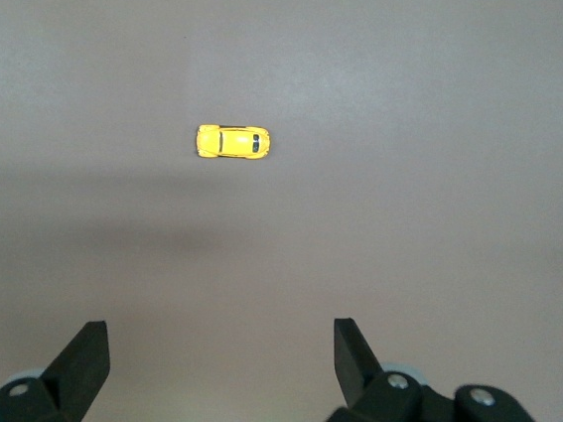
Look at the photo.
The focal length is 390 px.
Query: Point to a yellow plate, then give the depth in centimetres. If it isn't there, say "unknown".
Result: unknown
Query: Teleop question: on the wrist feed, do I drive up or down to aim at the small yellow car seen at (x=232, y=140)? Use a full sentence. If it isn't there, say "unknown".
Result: From the wrist cam's viewpoint, getting the tool on the small yellow car seen at (x=232, y=140) means going up.
